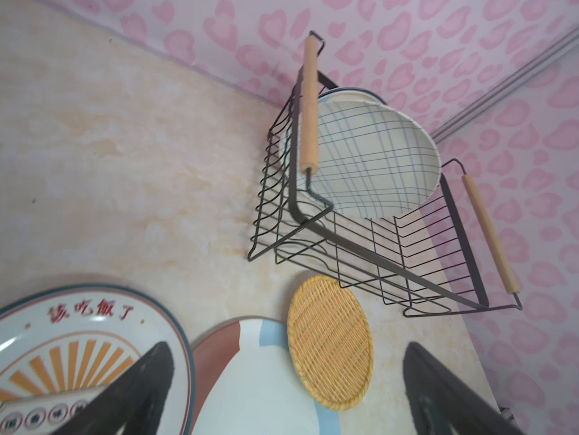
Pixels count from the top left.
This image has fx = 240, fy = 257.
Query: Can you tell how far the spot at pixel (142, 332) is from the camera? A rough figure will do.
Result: Somewhere near 0.26 meters.
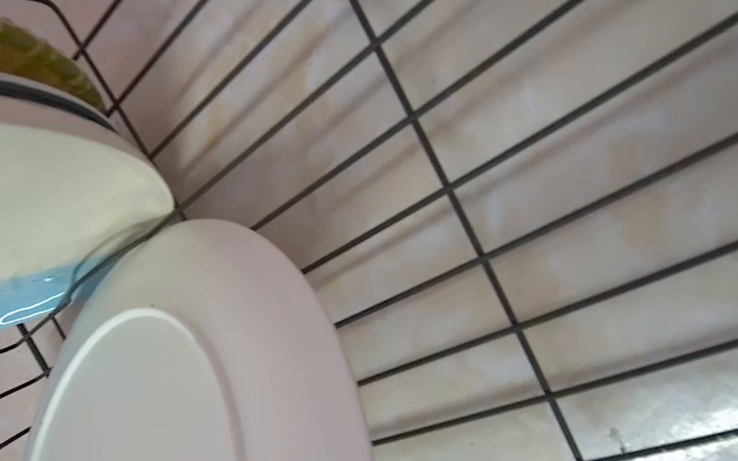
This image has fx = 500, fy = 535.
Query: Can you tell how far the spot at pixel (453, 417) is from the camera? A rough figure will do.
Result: Somewhere near 0.22 meters.
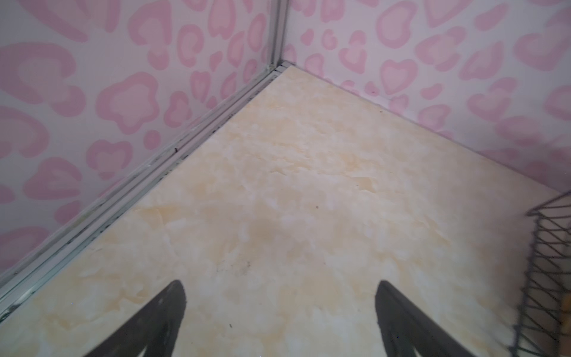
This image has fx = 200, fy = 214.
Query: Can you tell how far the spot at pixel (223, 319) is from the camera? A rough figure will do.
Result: Somewhere near 0.21 meters.
